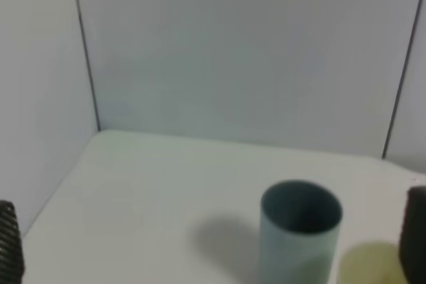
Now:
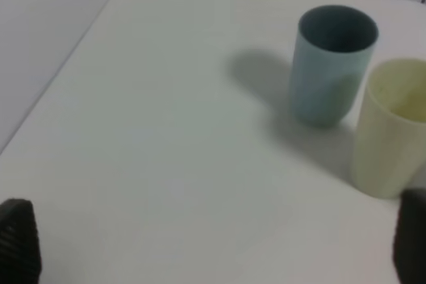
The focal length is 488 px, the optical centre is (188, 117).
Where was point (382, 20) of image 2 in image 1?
[344, 183]
